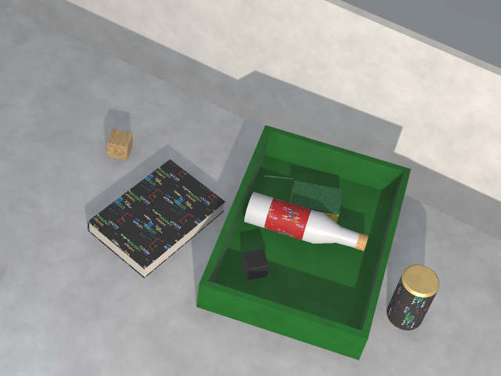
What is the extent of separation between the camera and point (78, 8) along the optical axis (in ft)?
7.094

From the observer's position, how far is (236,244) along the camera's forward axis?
1.640m

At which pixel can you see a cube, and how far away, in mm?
[254,264], 1571 mm

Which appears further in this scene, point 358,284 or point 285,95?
point 285,95

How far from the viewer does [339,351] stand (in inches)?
59.69

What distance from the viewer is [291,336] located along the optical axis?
1.527 m

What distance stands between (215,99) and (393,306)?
809mm

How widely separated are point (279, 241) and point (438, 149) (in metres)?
0.462

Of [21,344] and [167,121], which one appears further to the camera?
[167,121]

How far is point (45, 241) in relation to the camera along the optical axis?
1603 mm

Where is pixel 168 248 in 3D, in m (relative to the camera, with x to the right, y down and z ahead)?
(-0.149, 0.110, 1.585)

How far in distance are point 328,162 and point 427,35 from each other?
5.308 ft

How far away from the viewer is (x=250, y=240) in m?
1.650

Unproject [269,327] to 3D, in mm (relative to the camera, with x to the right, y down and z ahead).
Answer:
(34, 245, 1528)

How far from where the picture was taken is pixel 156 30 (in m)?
2.079

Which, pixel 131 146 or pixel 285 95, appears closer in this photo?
pixel 131 146

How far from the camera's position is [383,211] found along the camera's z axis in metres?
1.727

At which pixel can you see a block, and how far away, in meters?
[120,144], 1.714 meters

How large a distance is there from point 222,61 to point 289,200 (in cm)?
47.1
